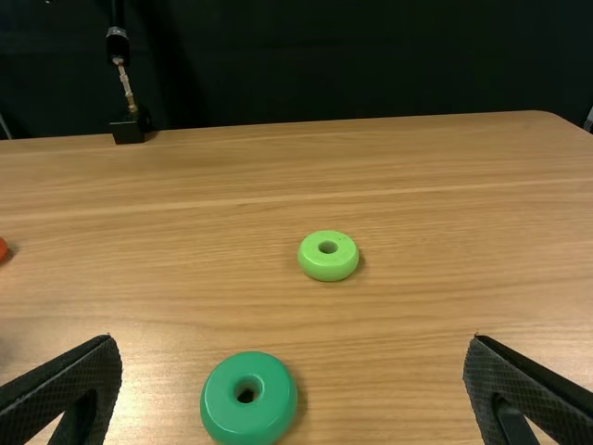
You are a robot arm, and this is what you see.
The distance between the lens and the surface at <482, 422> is 3in.
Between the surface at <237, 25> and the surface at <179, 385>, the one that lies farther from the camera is the surface at <237, 25>.
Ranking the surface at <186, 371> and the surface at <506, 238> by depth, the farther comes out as the surface at <506, 238>.
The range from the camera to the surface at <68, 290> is 12in.
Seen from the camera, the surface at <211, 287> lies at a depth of 12in.
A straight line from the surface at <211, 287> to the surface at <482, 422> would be 10in long.
